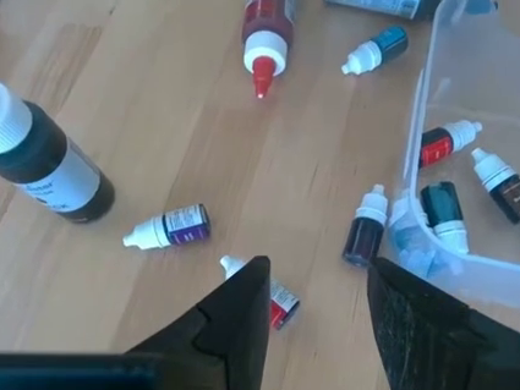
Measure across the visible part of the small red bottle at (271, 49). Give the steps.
Actual size ≈ 2.7 cm
Opposite edges: (245, 49), (288, 49)
Size in pixels = 288 - 245 = 43 px
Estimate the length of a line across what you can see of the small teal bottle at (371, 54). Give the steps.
Actual size ≈ 4.9 cm
Opposite edges: (343, 72), (405, 34)
Size in pixels = √((405 - 343)² + (72 - 34)²) = 73 px
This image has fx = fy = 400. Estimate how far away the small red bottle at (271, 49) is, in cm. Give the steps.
Distance from the camera = focal length × actual size / size in pixels = 400 × 2.7 / 43 = 25.1 cm
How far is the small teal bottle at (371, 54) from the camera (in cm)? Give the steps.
Distance from the camera = focal length × actual size / size in pixels = 400 × 4.9 / 73 = 26.8 cm
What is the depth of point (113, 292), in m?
0.222
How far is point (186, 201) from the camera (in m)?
0.242
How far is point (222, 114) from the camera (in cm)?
26.3
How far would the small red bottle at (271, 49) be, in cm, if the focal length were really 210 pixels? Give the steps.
Distance from the camera = focal length × actual size / size in pixels = 210 × 2.7 / 43 = 13.2 cm
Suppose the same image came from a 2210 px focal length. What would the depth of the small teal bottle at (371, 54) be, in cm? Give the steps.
Distance from the camera = focal length × actual size / size in pixels = 2210 × 4.9 / 73 = 148.3 cm
